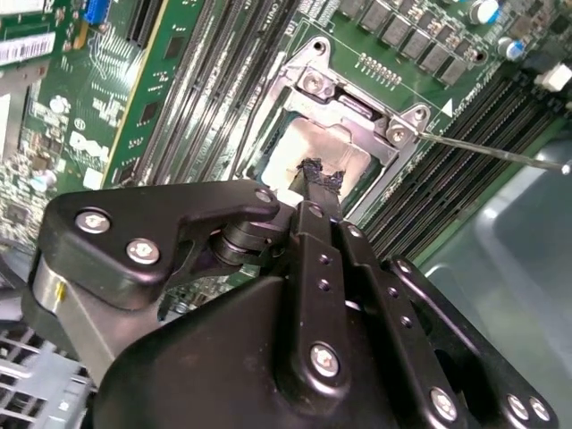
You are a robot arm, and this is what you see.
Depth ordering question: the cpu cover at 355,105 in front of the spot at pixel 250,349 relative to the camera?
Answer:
Nope.
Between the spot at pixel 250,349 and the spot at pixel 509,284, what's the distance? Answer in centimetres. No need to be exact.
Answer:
14 cm.
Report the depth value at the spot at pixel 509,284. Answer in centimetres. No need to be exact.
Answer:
16 cm.
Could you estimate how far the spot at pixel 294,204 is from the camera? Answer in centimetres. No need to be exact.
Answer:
14 cm.
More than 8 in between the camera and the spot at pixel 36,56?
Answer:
Nope.
